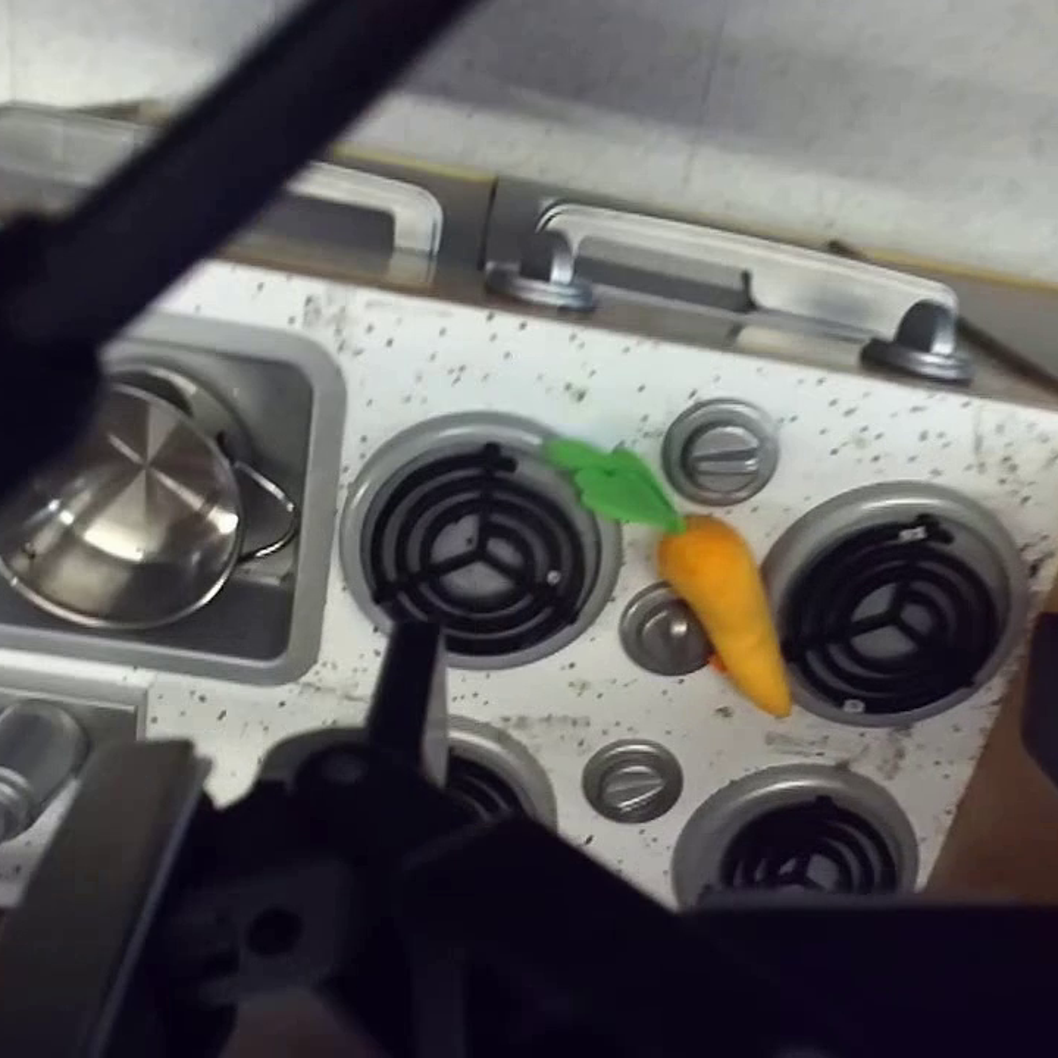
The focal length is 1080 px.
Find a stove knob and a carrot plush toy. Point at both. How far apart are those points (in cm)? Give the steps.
Stove knob: at (722, 435), depth ≈ 48.5 cm
Carrot plush toy: at (703, 556), depth ≈ 48.1 cm
Difference in the image plane ≈ 5.5 cm
Depth difference = 48.5 - 48.1 = 0.4 cm
Total distance = √(difference in the image plane² + depth difference²) = √(5.5² + 0.4²) = 5.5 cm
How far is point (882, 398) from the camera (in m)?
0.48
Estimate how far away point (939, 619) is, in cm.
51.0
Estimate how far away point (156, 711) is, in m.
0.55
